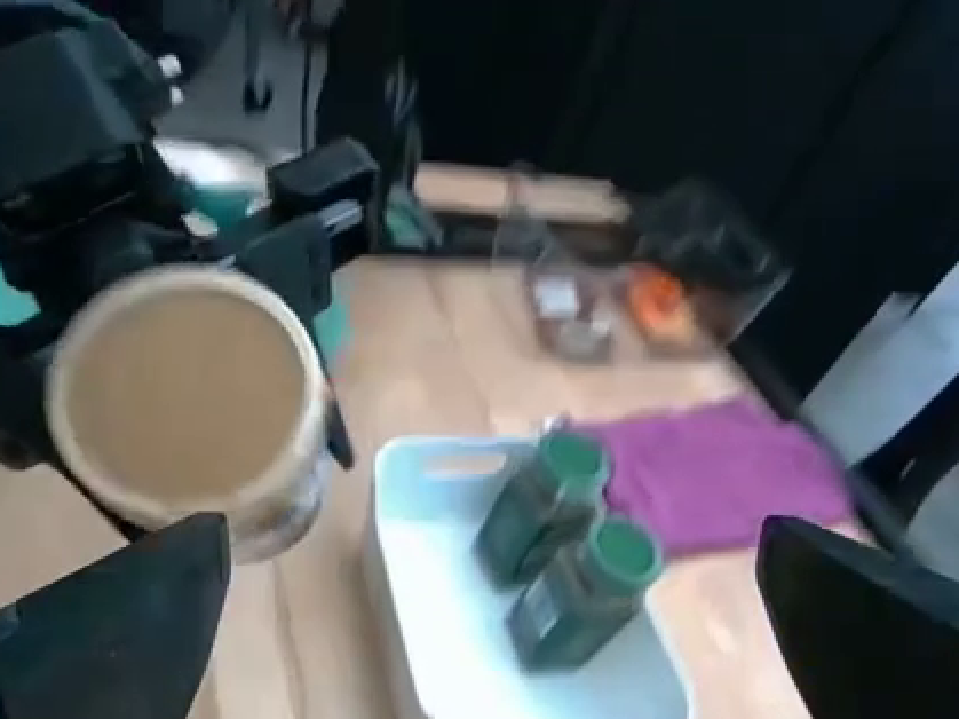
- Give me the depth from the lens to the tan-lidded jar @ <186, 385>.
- approximately 173 mm
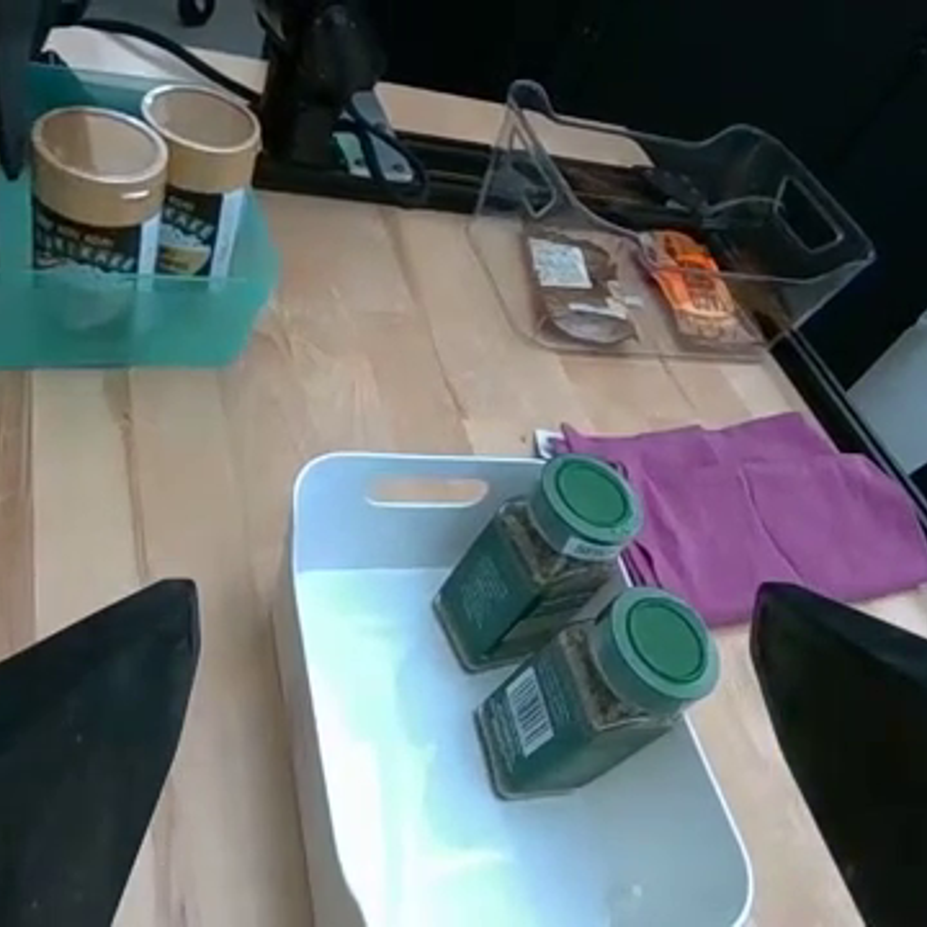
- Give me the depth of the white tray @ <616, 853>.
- approximately 339 mm
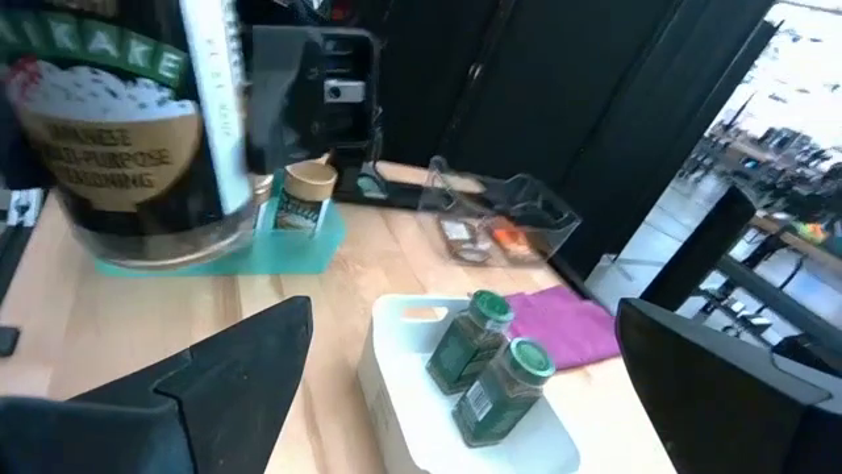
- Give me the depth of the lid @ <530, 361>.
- approximately 363 mm
